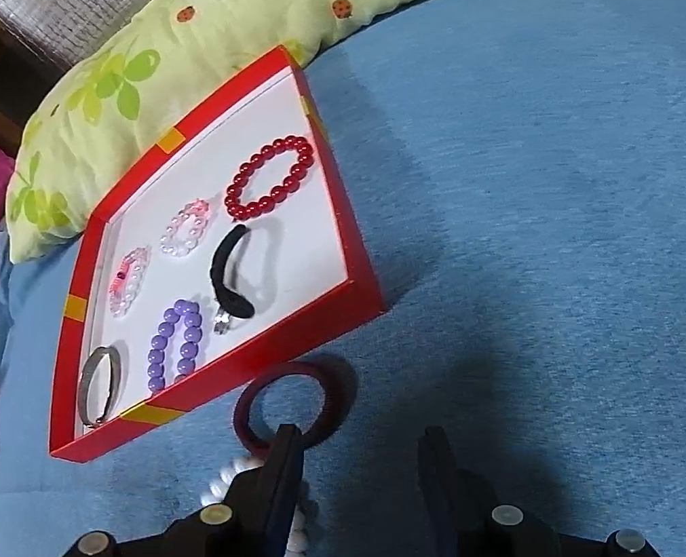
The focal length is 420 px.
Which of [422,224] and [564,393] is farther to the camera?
[422,224]

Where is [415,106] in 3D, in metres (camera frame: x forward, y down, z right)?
(0.234, -0.105, 0.042)

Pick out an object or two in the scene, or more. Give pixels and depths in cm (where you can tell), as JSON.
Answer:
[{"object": "red tray", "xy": [363, 283], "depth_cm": 16.0}, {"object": "white bead bracelet", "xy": [231, 475]}, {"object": "dark red bangle", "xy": [332, 391]}]

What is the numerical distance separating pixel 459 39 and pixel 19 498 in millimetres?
591

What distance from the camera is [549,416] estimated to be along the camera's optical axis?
0.398 ft

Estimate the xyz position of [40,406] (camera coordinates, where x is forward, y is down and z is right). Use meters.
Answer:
(0.338, 0.122, -0.320)

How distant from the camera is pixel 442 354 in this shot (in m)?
0.15

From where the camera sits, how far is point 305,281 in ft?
0.67

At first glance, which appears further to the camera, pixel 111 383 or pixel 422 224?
pixel 111 383

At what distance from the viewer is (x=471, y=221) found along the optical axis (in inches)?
6.95

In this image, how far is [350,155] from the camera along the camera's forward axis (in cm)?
23.9

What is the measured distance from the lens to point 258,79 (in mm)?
329

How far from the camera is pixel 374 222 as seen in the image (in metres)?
0.20

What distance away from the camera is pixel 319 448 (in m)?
0.16

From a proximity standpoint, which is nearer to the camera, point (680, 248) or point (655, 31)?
point (680, 248)

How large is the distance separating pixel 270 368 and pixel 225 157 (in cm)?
19.3

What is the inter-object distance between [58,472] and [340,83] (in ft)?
1.28

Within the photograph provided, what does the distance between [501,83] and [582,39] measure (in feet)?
0.23
